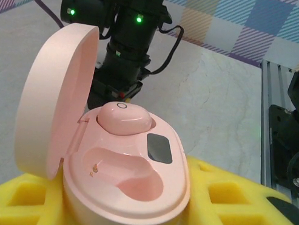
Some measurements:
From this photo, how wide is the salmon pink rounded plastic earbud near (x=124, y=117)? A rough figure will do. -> 0.02 m
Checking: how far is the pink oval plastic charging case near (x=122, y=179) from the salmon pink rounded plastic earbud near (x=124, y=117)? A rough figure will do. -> 0.02 m
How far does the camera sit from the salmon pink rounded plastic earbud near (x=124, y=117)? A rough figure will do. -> 0.08 m
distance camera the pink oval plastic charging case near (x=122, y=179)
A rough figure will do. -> 0.07 m
